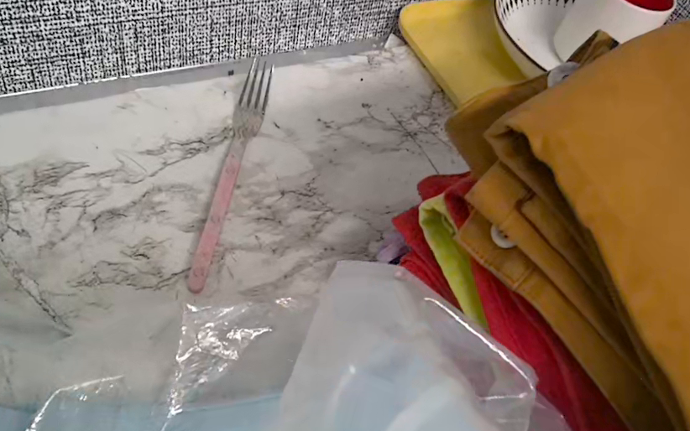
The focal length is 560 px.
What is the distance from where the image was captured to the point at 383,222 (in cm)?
45.7

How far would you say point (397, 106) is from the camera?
0.548 m

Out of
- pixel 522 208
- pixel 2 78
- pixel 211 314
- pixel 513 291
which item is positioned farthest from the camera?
pixel 2 78

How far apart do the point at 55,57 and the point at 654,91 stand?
0.422 m

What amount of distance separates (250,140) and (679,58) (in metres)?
0.288

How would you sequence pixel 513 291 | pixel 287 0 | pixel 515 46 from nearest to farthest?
pixel 513 291 < pixel 287 0 < pixel 515 46

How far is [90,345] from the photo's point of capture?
0.325 m

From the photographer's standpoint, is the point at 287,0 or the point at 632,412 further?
the point at 287,0

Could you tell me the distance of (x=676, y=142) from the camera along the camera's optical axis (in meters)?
0.307

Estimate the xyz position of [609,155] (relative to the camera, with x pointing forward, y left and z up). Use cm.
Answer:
(27.0, -11.5, 2.3)

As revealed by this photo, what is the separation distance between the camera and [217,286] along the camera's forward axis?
0.378 metres

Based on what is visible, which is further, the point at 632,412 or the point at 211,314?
the point at 211,314

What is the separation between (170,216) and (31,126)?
130mm

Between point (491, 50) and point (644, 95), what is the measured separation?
333 millimetres

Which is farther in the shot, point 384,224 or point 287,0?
point 287,0

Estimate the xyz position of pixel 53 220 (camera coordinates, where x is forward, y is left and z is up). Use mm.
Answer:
(367, 203, -4)

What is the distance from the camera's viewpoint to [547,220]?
26.1 centimetres

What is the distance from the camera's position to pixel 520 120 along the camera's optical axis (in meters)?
0.249

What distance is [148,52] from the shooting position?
19.42 inches

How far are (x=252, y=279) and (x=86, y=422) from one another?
0.461 feet

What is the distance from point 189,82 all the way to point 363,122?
15.7cm

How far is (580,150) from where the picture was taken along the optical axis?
0.259 m

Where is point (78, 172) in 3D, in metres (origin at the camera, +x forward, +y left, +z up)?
(0.396, 0.198, 0.029)
